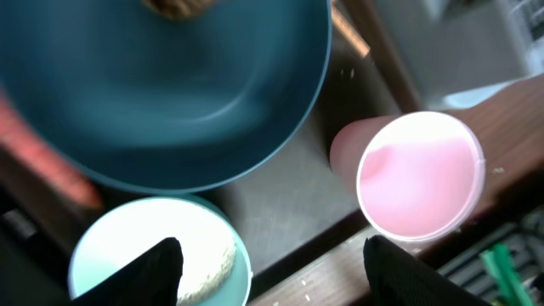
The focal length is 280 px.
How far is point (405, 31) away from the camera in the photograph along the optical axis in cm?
20.0

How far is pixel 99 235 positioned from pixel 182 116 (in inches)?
3.99

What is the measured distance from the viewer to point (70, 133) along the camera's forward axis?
0.174m

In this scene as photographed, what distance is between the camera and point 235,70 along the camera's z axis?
21.4cm

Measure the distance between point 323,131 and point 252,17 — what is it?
0.343 feet

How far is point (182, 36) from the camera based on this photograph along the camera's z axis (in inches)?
8.08

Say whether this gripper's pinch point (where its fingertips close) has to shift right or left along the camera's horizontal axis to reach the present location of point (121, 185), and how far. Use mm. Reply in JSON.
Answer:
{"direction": "left", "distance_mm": 93}

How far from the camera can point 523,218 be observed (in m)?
0.255

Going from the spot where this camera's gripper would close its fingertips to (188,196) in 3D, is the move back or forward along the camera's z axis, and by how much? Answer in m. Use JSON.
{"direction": "forward", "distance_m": 0.101}

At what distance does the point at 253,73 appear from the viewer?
0.707 ft

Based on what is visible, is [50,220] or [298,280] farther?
[298,280]

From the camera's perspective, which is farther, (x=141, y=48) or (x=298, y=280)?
(x=298, y=280)

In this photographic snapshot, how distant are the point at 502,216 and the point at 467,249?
0.049 m

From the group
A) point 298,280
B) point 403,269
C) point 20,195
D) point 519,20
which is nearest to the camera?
point 403,269

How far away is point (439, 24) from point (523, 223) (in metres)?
0.213

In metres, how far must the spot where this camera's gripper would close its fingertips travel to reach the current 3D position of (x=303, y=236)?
0.159

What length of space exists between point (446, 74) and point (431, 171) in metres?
0.068

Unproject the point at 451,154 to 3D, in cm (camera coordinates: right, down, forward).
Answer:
(11.2, 0.1, 17.3)

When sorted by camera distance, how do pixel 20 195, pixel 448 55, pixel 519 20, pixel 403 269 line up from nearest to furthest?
1. pixel 403 269
2. pixel 519 20
3. pixel 448 55
4. pixel 20 195

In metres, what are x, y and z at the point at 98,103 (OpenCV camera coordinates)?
(-0.126, -0.036, 0.197)

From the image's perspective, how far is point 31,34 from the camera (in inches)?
6.60

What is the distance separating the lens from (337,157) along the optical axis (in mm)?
210

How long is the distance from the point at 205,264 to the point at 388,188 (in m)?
0.164

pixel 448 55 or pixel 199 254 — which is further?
pixel 199 254

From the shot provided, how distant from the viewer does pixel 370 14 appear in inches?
8.29

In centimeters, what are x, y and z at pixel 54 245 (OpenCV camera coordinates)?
(-16.4, 6.9, 20.4)

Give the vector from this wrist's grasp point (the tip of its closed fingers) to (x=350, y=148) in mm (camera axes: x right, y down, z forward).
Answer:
(51, -37, 87)
